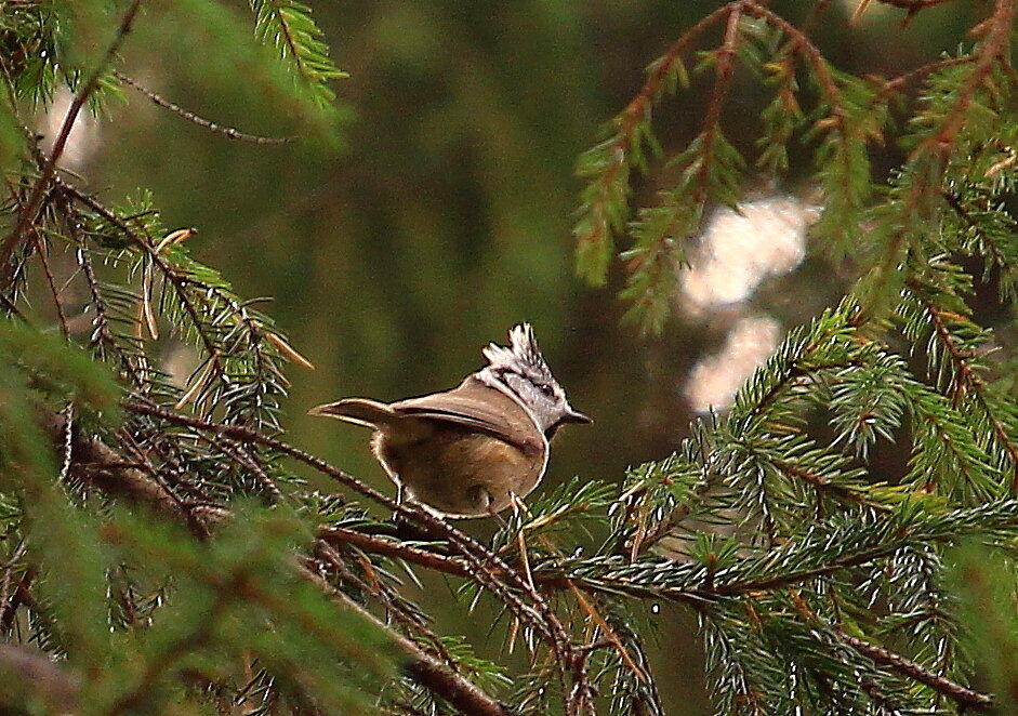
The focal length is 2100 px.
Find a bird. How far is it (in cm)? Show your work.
Pixel: (471, 432)
Endpoints: (380, 462), (568, 401)
Size in pixels = sqrt((568 - 380)^2 + (462 - 401)^2) = 198 px
Physical size ≈ 8.3 cm
Distance = focal length * physical size / size in pixels = 2100 * 8.3 / 198 = 88.0 cm
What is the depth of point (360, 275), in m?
1.157
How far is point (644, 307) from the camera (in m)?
0.618
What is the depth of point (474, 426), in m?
0.869
